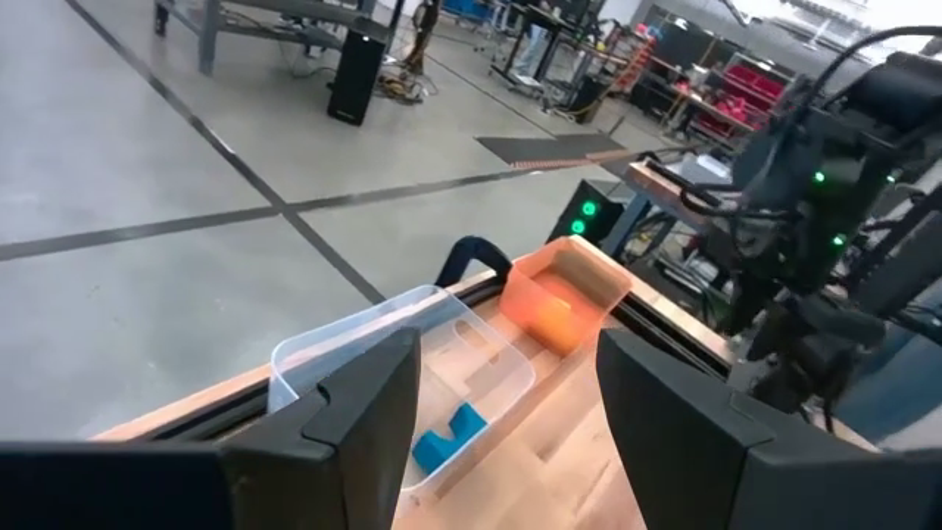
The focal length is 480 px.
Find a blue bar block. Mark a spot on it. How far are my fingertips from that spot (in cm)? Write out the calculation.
Where the fingertips would meet: pixel (518, 353), depth ~ 11.0 cm
Blue bar block: pixel (433, 449), depth ~ 37.7 cm
Forward = object depth - fingertip depth = 37.7 - 11.0 = 26.7 cm
Right of the fingertips ~ -4.2 cm
Down from the fingertips ~ 12.4 cm
Distance = sqrt(forward**2 + right**2 + down**2) = sqrt(26.7**2 + (-4.2)**2 + 12.4**2) = 29.7 cm
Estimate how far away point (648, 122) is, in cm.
560.6
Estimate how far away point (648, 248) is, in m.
2.681
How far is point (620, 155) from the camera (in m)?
5.301
